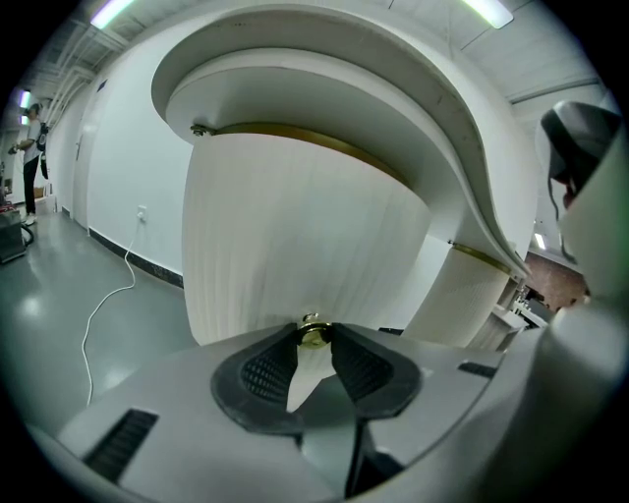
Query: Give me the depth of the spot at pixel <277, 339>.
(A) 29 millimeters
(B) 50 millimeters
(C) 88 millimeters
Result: (C)
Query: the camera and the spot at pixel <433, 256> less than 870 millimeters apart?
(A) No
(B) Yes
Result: (B)
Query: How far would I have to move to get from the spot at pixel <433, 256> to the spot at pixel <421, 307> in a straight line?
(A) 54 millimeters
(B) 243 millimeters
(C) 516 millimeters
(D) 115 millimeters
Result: (B)
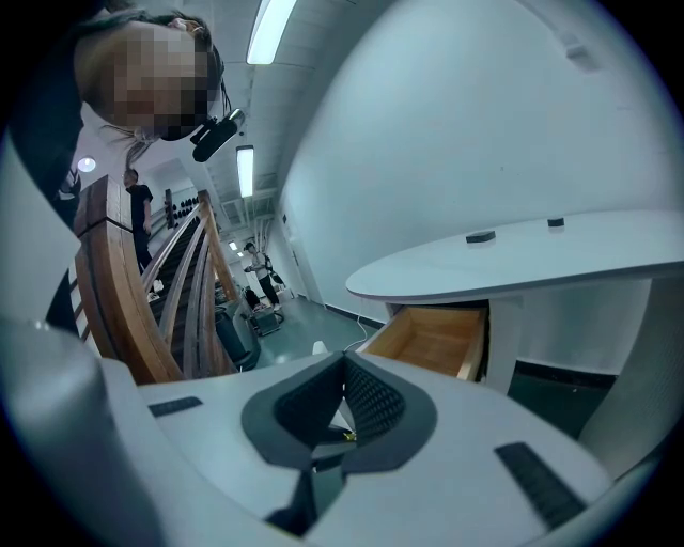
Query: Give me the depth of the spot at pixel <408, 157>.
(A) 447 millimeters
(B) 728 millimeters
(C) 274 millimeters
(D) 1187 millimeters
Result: (B)
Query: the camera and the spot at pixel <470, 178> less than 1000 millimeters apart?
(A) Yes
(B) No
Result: (A)
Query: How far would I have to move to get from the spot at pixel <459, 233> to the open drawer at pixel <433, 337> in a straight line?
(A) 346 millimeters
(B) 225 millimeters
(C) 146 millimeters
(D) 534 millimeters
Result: (D)
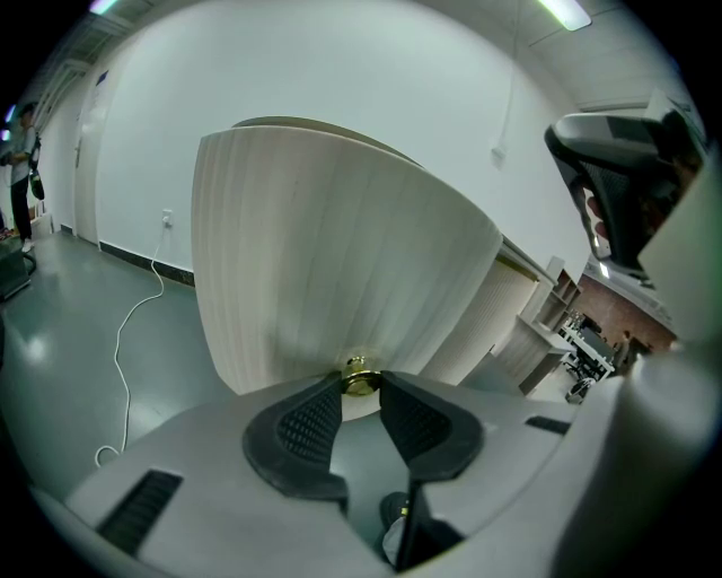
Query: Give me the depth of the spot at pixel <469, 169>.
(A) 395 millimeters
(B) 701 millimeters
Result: (B)
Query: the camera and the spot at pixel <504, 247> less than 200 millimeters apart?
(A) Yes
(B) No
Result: (B)
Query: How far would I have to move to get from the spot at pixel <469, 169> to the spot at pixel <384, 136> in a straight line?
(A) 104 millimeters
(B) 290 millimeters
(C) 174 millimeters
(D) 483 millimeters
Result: (D)
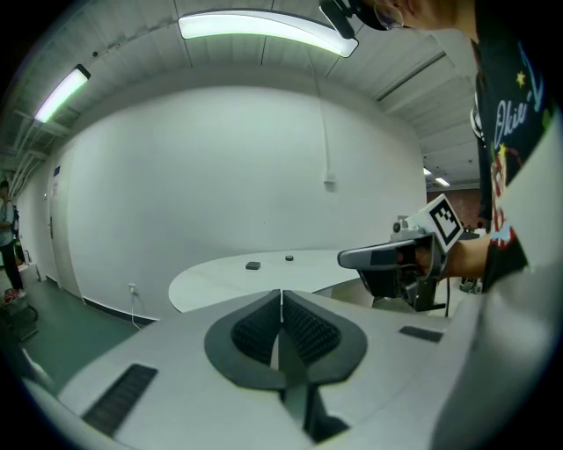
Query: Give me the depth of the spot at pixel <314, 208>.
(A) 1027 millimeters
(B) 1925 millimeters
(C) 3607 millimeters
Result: (A)
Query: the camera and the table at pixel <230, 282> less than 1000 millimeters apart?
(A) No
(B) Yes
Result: (B)
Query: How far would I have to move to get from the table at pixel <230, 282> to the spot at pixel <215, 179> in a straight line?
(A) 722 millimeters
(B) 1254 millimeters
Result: (A)
